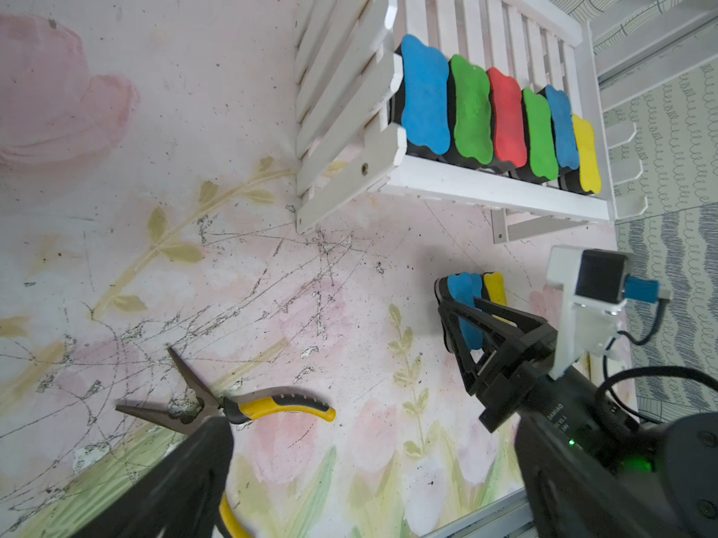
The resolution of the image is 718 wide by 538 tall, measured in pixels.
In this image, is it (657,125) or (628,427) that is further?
(657,125)

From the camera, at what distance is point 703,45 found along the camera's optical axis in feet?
0.779

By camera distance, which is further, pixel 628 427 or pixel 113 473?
pixel 113 473

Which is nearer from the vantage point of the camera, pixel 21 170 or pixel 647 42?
pixel 21 170

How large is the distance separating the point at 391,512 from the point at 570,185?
1.141 feet

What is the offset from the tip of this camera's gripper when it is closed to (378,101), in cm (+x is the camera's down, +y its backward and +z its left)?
(-13.4, -6.6, -0.6)

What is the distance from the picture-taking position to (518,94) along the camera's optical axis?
9.08 inches

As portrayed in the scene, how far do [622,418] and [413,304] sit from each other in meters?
0.198

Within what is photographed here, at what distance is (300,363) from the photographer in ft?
0.935

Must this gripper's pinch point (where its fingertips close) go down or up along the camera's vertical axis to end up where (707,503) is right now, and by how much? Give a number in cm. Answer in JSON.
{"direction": "down", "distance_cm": 4.8}

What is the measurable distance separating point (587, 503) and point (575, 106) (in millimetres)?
379

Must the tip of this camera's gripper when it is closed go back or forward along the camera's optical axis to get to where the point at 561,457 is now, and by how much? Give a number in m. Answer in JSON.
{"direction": "back", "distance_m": 0.023}

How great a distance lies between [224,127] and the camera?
27.6cm

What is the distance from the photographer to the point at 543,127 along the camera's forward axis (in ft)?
0.790

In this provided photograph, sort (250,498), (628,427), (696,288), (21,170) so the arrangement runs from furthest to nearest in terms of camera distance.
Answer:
(696,288), (250,498), (21,170), (628,427)

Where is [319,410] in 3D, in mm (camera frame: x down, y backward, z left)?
(117, -273, 34)

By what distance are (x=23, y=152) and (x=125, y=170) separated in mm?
55

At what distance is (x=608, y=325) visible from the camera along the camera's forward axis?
198 millimetres

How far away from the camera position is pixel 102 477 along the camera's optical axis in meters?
0.218

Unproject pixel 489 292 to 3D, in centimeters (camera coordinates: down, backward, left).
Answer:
(2.8, -38.0, -16.8)

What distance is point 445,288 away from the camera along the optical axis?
13.77 inches

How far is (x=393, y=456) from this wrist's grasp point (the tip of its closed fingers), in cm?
26.1

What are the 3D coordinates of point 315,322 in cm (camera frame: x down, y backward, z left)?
(4.8, -29.6, 4.2)

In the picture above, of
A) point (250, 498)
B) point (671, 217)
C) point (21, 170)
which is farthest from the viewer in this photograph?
point (671, 217)

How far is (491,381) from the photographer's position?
9.40 inches

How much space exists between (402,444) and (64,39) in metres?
0.438

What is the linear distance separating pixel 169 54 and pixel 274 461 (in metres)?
0.338
